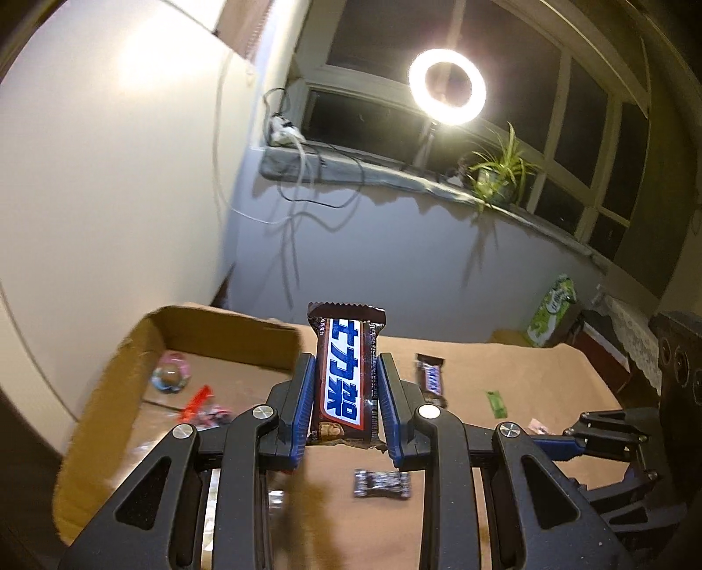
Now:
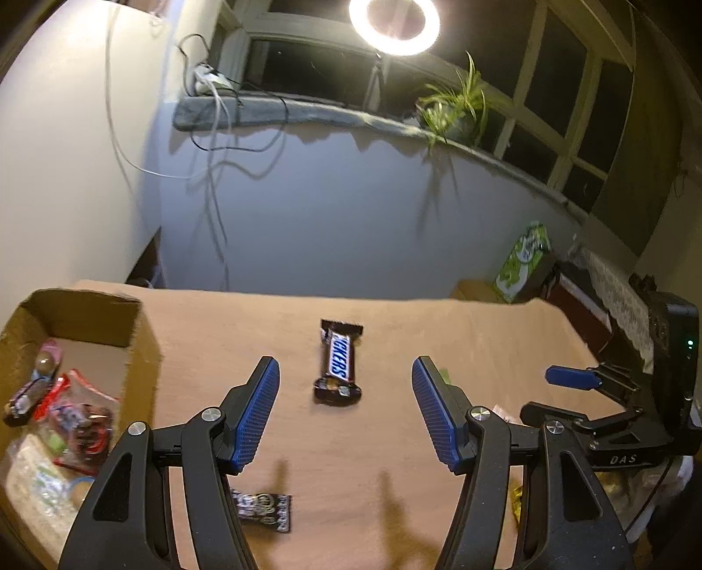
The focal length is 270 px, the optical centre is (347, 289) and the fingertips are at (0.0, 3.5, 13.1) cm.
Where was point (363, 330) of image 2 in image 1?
[443, 362]
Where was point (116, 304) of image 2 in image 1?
[269, 330]
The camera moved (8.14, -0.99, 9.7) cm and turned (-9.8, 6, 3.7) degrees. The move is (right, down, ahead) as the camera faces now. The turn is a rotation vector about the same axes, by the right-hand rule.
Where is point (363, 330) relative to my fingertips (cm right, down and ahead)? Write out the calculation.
Match in image 1: (443, 362)
Lens distortion: too large to triangulate
Depth ≈ 25.8 cm
Right of the camera = (x − centre x) × depth / focal length = (363 − 347) × 25.8 / 270 = 1.5 cm
Down from the camera = (y − centre y) × depth / focal length = (330 − 289) × 25.8 / 270 = 3.9 cm
Offset = (right, down, depth) − fingertips = (1.5, 3.9, 25.8) − (0.0, 3.5, 13.1) = (1.5, 0.4, 12.7) cm
Between the fingers? no
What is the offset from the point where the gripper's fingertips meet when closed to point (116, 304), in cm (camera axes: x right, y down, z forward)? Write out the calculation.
Match in image 1: (269, 330)
Lens distortion: too large to triangulate
Depth ≈ 15.5 cm
Right of the camera ≈ -18.3 cm
Down from the camera ≈ 1.2 cm
Offset = (right, down, depth) − fingertips = (-18.3, 1.2, 15.5) − (0.0, 3.5, 13.1) = (-18.3, -2.3, 2.4) cm
Between the fingers? no
